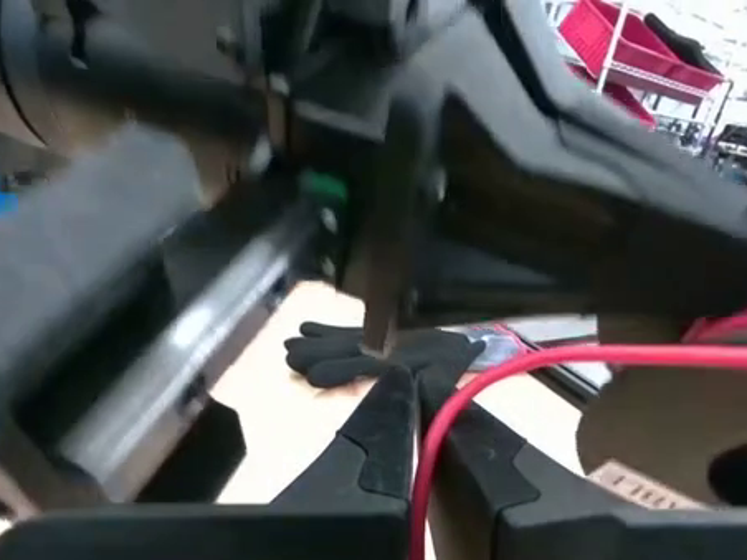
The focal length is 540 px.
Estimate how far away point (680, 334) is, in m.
0.101
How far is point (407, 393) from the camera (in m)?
0.091
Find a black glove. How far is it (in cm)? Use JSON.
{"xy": [326, 357], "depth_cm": 41.8}
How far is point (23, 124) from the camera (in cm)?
12.2
